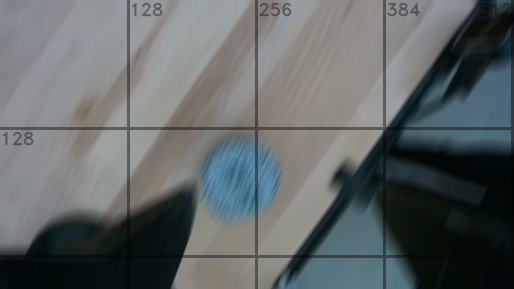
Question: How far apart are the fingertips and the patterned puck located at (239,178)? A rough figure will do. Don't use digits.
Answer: Ninety-one millimetres

